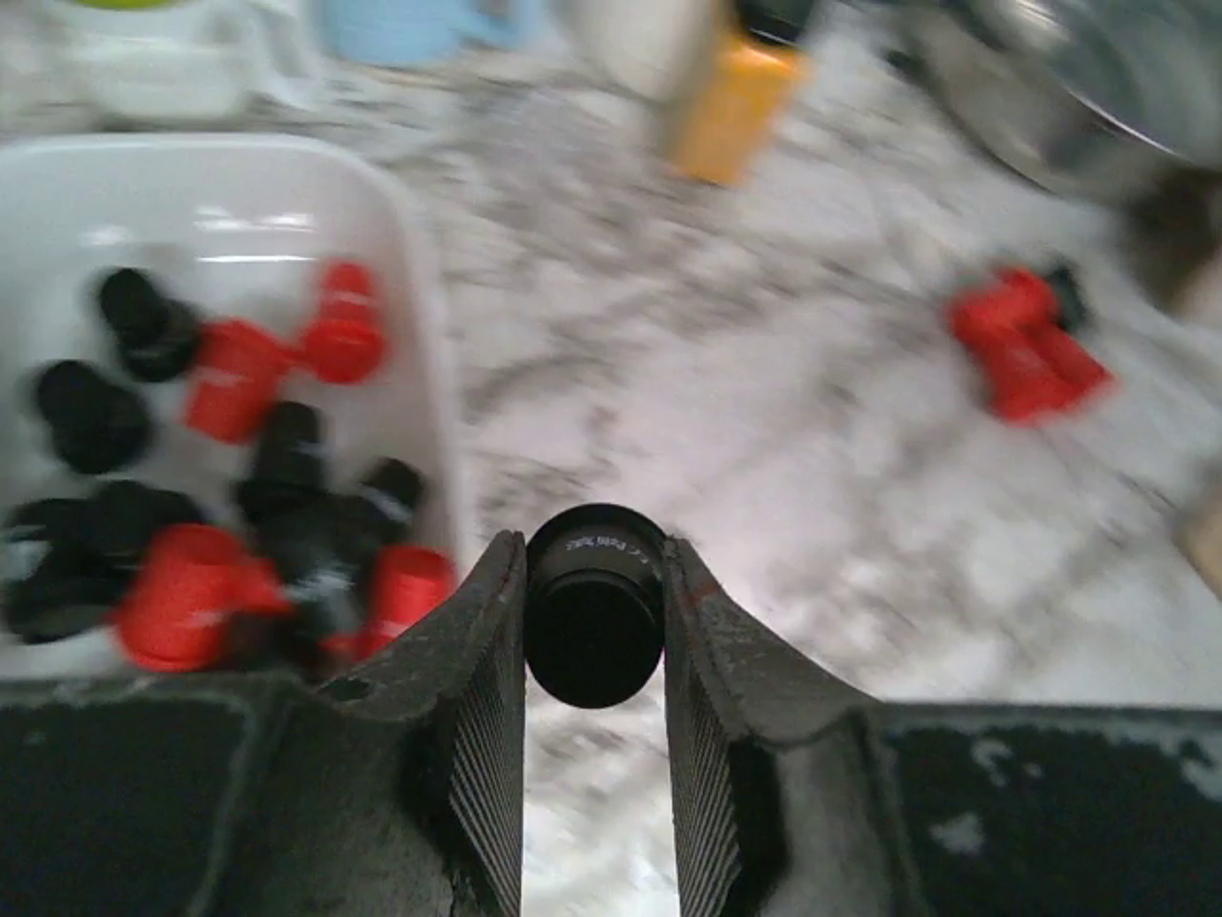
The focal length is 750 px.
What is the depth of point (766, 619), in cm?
33.5
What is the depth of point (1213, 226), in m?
0.50
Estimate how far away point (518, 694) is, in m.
0.10
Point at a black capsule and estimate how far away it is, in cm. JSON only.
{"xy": [594, 631], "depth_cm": 12.5}
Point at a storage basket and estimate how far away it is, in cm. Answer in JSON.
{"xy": [249, 201], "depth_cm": 29.3}
